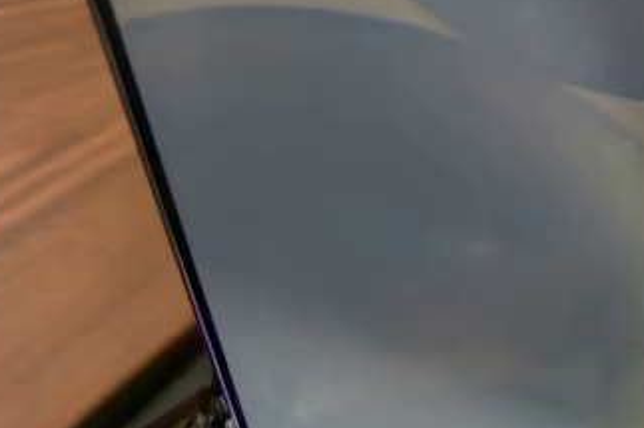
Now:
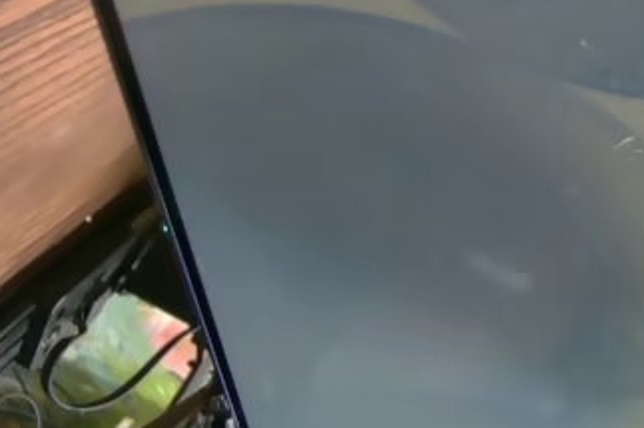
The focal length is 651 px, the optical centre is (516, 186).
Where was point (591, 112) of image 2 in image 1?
moved
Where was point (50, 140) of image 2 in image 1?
hidden
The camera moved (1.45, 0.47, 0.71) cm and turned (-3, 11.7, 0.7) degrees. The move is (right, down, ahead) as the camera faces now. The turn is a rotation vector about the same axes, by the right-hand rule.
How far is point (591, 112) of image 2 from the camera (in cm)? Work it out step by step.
Same point in image 1: it moved, so can't triangulate
Depth by eye ≈ 6.5 cm
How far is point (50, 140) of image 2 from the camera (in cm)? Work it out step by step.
Same point in image 1: hidden, so can't triangulate
Depth by eye ≈ 30.7 cm
